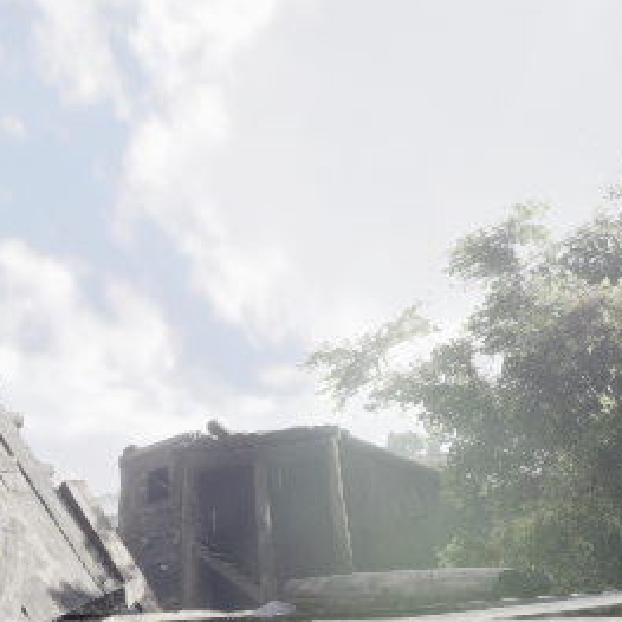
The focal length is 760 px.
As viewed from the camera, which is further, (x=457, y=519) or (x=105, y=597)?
(x=457, y=519)

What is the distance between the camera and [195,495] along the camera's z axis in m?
23.6

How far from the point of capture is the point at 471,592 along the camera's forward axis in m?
7.57

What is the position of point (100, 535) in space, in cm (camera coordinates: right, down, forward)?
(-231, 245, 851)

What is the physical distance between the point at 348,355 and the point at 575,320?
6.23m

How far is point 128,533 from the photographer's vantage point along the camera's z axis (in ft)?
77.7

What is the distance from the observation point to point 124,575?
8.31 meters

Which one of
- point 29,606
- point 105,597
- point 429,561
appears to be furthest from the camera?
point 429,561

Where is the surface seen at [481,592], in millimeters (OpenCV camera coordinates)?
(1637, 2683, 7446)

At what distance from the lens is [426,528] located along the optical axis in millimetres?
24011

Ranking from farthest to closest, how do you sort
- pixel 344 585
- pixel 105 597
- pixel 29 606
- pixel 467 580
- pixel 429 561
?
pixel 429 561
pixel 344 585
pixel 467 580
pixel 29 606
pixel 105 597

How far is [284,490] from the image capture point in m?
25.4

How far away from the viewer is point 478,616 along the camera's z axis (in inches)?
123

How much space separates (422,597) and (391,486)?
16.8 meters

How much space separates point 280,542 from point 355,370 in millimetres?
9788

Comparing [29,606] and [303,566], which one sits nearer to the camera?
[29,606]

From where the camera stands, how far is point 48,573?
7443mm

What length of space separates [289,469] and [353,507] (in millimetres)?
2496

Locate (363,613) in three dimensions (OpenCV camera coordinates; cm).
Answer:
(29, 165, 426)

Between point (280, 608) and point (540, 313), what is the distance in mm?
5457

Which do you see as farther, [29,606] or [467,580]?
[467,580]

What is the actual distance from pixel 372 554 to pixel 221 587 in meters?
4.90

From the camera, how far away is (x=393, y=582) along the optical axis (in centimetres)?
884
